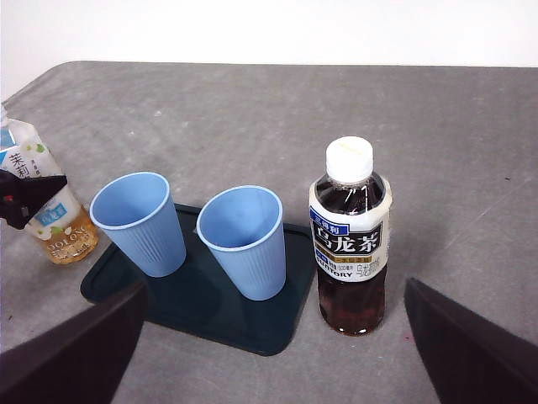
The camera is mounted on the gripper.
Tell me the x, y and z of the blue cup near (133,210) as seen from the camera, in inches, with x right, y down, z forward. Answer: (-6.5, 0.5, 17.3)
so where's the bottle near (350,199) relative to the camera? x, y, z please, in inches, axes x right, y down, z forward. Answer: (2.0, 0.0, 10.2)
